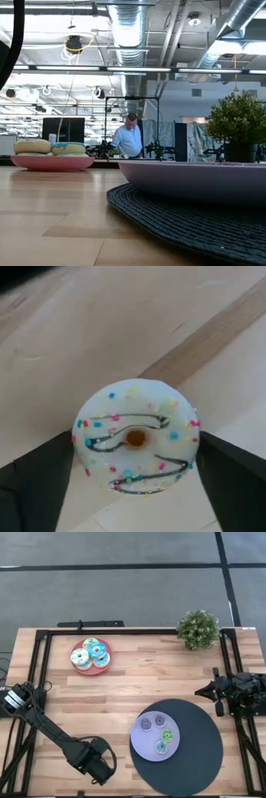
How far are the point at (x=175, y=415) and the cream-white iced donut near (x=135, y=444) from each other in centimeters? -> About 1.8 cm apart.
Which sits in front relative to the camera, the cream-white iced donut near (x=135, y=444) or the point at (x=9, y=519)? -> The point at (x=9, y=519), it seems.
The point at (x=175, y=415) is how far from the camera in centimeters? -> Looks like 9.2 cm.
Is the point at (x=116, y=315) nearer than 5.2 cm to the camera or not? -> no
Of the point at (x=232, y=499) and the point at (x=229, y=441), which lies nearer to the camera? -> The point at (x=232, y=499), by the look of it.
